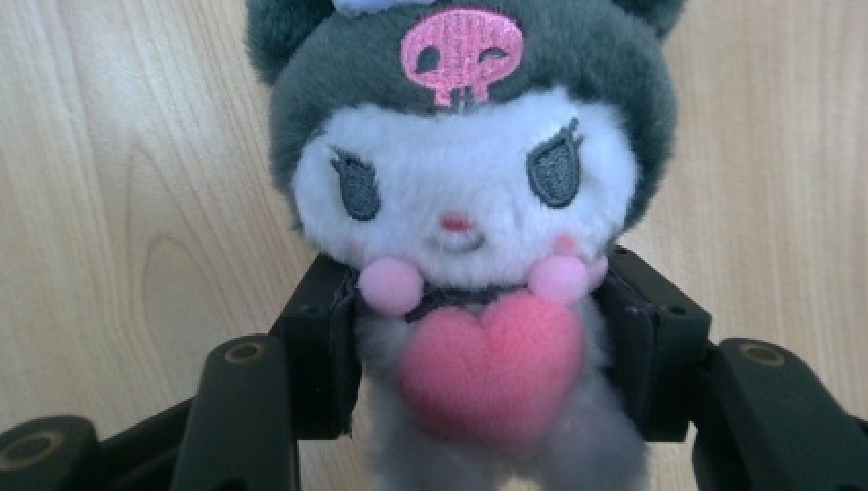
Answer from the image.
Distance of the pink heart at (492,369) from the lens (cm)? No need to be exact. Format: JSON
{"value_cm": 7}
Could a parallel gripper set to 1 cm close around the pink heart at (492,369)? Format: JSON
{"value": false}
